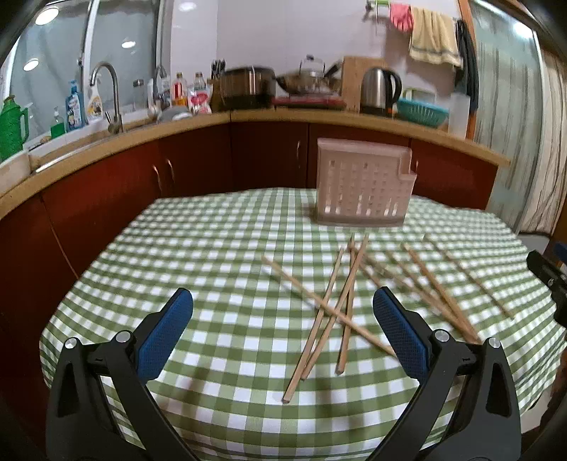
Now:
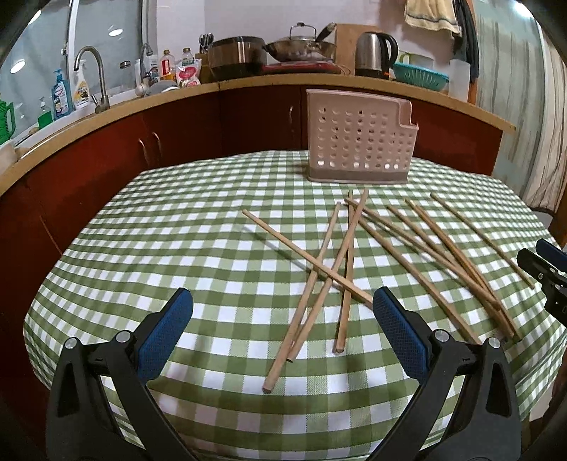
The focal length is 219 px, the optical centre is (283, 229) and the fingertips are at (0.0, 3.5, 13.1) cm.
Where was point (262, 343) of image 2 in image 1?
[280, 366]
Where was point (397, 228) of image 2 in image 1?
[391, 271]
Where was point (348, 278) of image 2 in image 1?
[348, 316]
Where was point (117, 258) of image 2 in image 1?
[143, 288]
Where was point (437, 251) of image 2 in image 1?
[424, 291]
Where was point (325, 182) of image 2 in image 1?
[331, 226]
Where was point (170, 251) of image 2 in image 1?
[196, 286]
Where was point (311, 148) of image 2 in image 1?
[319, 195]
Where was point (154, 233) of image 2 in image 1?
[178, 268]
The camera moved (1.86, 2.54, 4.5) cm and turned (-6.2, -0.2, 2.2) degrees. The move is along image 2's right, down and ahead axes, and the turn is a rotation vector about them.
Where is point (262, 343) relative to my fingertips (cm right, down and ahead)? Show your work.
Same point in image 1: (280, 366)
Lens distortion: too large to triangulate
Depth by eye ~ 14.8 cm
Right of the camera ~ -1.6 cm
Down from the camera ~ 8.6 cm
Offset = (right, down, depth) - fingertips = (-1.6, 8.6, 14.8) - (0.0, 3.5, 13.1) = (-1.6, 5.1, 1.7) cm
Is that point where the fingertips would close? no
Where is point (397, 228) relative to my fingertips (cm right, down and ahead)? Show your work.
Same point in image 1: (391, 271)
Lens distortion: too large to triangulate
Depth by eye ~ 23.8 cm
Right of the camera ~ 13.6 cm
Down from the camera ~ -0.1 cm
Offset = (right, down, depth) - fingertips = (13.6, -0.1, 23.8) - (0.0, 3.5, 13.1) = (13.6, -3.6, 10.7) cm
Is that point where the fingertips would close? no
